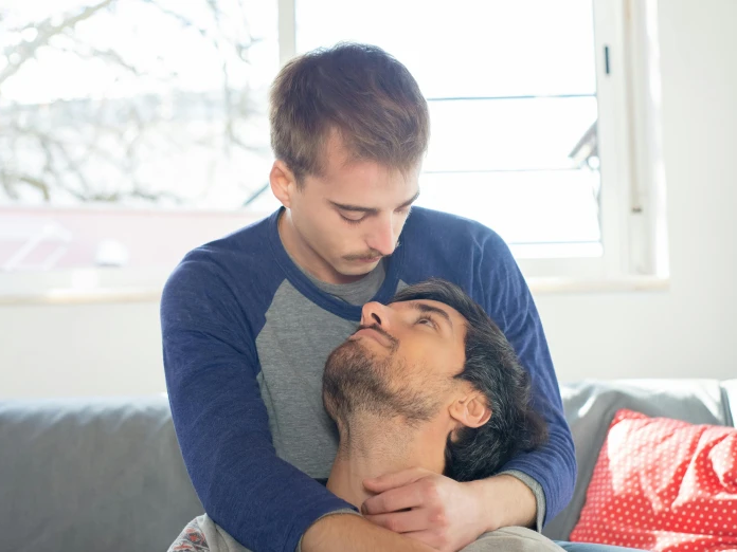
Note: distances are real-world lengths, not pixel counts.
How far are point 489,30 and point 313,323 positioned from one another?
2.02m

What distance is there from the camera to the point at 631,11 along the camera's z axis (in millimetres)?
3236

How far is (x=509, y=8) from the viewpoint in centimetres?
332

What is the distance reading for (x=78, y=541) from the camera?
2.40m

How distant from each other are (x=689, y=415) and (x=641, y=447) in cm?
26

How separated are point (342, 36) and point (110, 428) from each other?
1686 millimetres

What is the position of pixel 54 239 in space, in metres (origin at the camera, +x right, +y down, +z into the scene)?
(-1.16, -0.13, 3.25)

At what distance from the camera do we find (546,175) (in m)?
3.30

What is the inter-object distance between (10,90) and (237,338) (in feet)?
7.08

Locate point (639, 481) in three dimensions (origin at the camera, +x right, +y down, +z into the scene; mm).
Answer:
(728, 554, 2359)

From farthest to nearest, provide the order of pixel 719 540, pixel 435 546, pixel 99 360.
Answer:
1. pixel 99 360
2. pixel 719 540
3. pixel 435 546

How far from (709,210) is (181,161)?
1895 millimetres

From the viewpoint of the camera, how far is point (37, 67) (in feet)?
10.7

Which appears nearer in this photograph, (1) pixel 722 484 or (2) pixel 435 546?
(2) pixel 435 546

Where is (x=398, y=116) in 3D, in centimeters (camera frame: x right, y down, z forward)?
(5, -26, 144)

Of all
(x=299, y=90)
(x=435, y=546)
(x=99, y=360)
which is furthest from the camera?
(x=99, y=360)

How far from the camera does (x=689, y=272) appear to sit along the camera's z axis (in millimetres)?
2993

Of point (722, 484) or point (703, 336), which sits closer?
point (722, 484)

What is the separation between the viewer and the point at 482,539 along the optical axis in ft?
4.20

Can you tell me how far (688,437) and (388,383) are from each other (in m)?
1.27

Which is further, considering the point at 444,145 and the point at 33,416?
the point at 444,145

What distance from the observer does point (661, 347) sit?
2988 mm

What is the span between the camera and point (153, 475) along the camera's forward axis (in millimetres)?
2460
